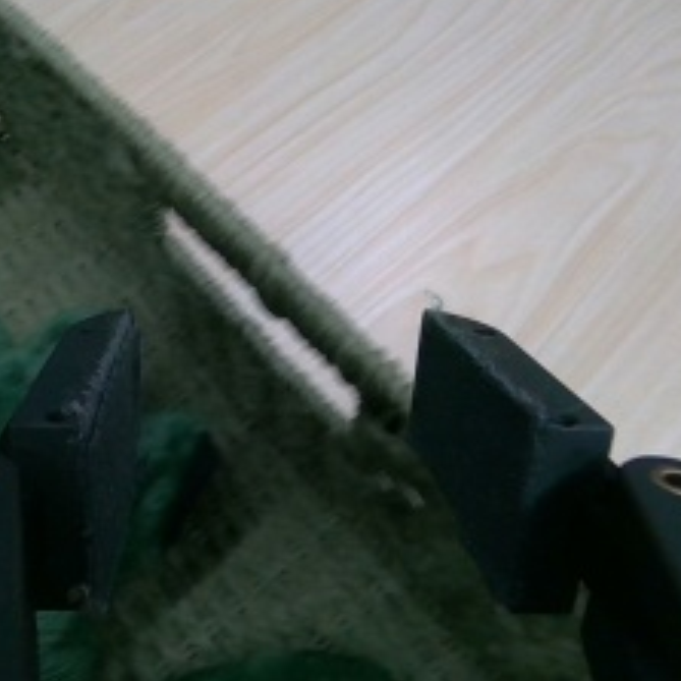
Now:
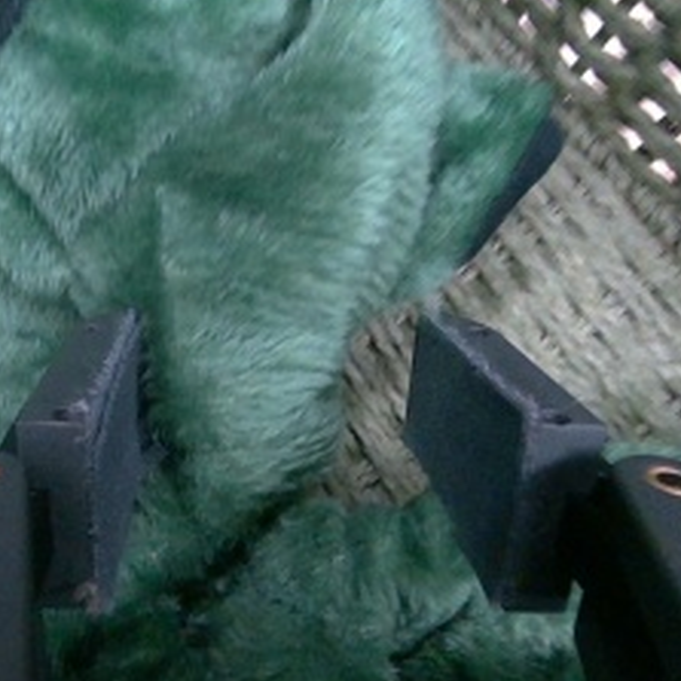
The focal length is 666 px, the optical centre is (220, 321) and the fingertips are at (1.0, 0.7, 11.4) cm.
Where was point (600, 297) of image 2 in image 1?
[286, 545]
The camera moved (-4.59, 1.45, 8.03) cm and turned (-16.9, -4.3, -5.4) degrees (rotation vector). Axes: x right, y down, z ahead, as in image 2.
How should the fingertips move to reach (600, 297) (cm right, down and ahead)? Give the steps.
Same point in image 1: (286, 545)
Lens distortion: small
Without the rotation = (286, 545) rotated by (16.9, 4.3, 5.4) degrees = (321, 349)
Shift in x = 321 - 600 = -279 px
Pixels from centre = 321 - 220 = 101 px
Depth = (focal length * move right - pixels from centre * move ahead) / shift = (666 * (-4.59) - 101 * 8.03) / (-279) = (-3056.94 - 811.03) / (-279) = -3867.97 / (-279) = 13.9 cm
Right of the camera = (x - centre x) * depth / focal length = (600 - 220) * 13.9 / 666 = 7.9 cm
Down from the camera = (y - centre y) * depth / focal length = (297 - 321) * 13.9 / 666 = -0.5 cm
Offset = (right, down, depth) - fingertips = (7.9, -0.5, 13.9) - (1.0, 0.7, 11.4) = (6.9, -1.2, 2.5) cm
Between the fingers? no
